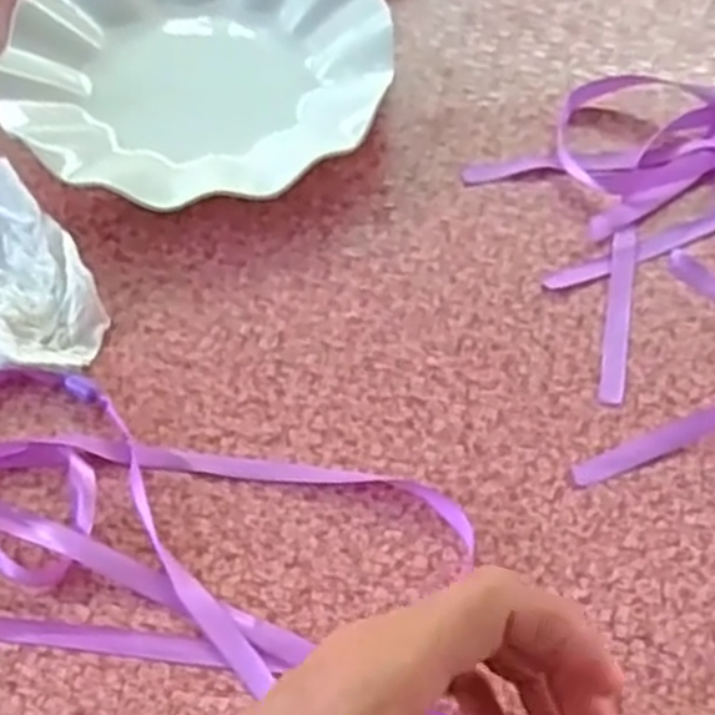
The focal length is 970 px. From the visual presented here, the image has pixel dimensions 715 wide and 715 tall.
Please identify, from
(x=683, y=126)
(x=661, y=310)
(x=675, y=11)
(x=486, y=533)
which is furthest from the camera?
(x=675, y=11)

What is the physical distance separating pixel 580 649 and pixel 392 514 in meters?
0.13

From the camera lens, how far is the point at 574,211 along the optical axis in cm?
45.9

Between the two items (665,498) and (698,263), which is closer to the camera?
(665,498)

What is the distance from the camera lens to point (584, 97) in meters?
0.50

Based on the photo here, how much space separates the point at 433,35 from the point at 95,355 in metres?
0.25

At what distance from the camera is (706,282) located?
43.6cm

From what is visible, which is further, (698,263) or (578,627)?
(698,263)

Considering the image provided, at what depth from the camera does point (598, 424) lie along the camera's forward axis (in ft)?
1.30

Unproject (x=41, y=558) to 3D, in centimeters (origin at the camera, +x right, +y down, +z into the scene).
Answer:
(-11.9, 7.7, 36.1)

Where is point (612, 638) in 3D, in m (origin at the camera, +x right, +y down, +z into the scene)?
(0.094, 0.103, 0.346)

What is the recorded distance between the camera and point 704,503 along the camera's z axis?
37.6cm

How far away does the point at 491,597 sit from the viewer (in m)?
0.25

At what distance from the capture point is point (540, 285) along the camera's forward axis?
1.432ft

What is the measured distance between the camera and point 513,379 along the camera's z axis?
410 mm

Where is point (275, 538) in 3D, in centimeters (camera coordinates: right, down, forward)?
(-3.2, 7.0, 36.8)

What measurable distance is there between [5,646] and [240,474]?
10.8cm

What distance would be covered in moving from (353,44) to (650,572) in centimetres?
29.0

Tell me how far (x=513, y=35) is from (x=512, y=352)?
19.9cm

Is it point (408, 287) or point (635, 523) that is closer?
point (635, 523)

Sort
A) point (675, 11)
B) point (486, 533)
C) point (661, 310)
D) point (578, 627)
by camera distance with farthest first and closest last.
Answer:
point (675, 11), point (661, 310), point (486, 533), point (578, 627)

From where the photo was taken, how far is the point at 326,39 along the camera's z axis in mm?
502

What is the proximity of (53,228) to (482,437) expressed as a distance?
206mm
